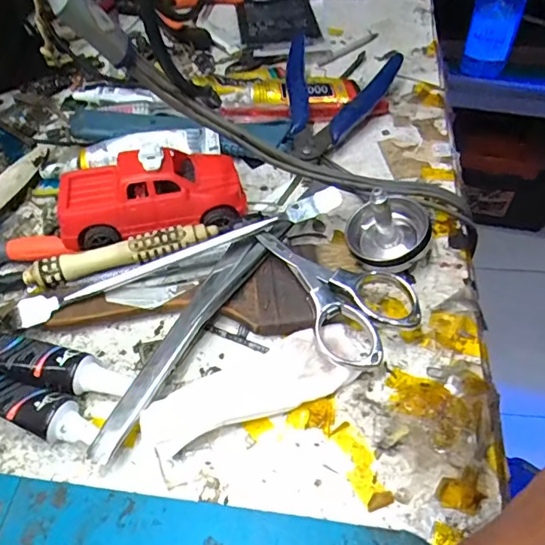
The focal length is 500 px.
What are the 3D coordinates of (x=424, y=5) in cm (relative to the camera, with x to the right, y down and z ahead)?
(13.2, -23.0, 42.8)

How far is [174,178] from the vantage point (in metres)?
0.245

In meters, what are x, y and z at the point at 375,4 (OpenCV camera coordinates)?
(0.090, -0.234, 0.433)

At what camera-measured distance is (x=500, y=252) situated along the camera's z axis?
1.299 metres

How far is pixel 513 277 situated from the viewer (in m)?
1.269

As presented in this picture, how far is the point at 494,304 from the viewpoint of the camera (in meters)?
1.248

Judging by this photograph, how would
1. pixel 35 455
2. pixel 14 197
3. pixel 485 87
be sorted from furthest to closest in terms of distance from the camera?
1. pixel 485 87
2. pixel 14 197
3. pixel 35 455

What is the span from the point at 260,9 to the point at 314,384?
0.351 meters

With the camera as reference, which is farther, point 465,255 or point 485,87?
point 485,87

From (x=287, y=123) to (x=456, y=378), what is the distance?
0.610ft

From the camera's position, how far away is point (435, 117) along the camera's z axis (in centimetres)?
32.5

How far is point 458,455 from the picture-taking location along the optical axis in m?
0.190

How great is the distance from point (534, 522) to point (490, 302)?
1235 millimetres

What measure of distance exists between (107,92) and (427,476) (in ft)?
1.025

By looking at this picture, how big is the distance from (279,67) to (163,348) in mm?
242

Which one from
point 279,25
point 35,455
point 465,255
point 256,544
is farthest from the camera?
point 279,25

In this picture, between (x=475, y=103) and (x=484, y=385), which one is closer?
(x=484, y=385)

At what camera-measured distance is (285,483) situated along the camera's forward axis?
0.624 feet

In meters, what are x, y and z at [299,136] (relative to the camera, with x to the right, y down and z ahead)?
(0.017, -0.082, 0.300)

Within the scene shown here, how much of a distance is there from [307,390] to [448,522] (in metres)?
0.070

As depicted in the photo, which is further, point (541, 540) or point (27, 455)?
point (27, 455)

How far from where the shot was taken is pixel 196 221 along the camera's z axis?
0.256 metres

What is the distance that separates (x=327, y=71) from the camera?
36.8cm
